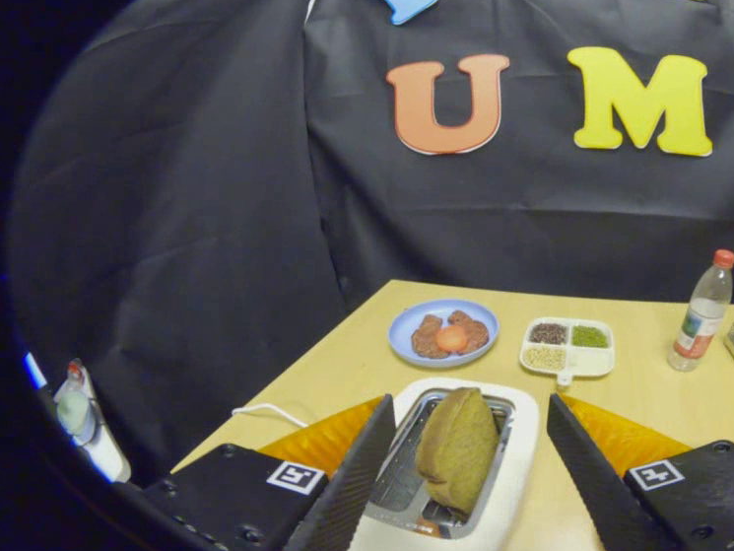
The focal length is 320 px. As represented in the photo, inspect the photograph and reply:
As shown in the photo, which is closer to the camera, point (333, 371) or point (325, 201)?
point (333, 371)

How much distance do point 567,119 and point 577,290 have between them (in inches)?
19.65

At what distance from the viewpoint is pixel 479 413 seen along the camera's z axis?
0.187 metres

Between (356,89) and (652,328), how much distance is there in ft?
3.269

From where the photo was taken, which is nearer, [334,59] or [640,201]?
[640,201]

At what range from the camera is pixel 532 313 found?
0.575 meters

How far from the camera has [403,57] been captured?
0.669 meters

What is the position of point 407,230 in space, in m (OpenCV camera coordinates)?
(0.106, -0.138, 0.840)

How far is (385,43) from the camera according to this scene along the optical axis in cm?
67.5

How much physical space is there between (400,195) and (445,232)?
0.540 ft

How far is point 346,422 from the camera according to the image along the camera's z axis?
122 mm

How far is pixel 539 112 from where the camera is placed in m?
0.564

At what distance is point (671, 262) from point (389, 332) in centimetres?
70.1

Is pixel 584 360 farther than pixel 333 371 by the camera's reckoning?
No

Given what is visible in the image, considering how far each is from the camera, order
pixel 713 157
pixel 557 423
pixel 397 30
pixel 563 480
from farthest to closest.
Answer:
pixel 397 30
pixel 713 157
pixel 563 480
pixel 557 423

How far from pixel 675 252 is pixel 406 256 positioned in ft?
2.406

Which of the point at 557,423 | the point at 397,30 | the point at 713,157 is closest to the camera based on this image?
the point at 557,423

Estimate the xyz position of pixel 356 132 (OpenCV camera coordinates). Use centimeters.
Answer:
(-5.8, -43.7, 79.2)

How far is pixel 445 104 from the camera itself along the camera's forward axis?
2.200 feet

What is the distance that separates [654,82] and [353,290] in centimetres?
109.8

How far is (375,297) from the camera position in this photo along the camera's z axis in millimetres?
769

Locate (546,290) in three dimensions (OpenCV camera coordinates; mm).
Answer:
(454, 48, 720)

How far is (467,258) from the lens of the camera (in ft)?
2.613
